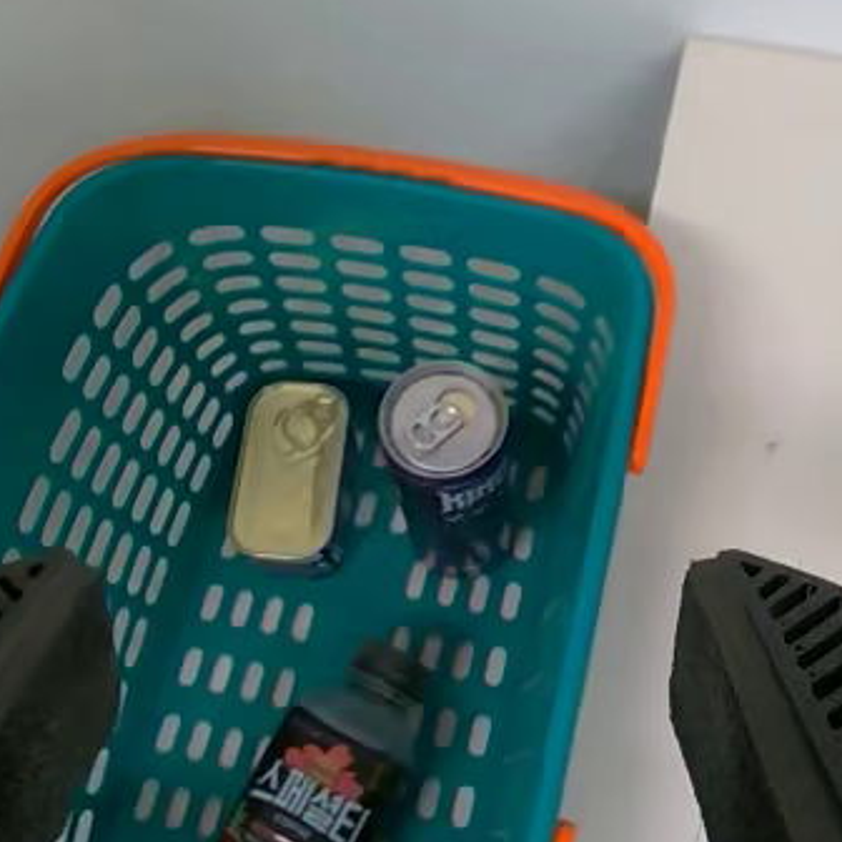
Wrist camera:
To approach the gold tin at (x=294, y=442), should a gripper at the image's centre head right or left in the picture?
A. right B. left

B

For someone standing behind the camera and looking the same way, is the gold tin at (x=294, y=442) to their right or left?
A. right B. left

B

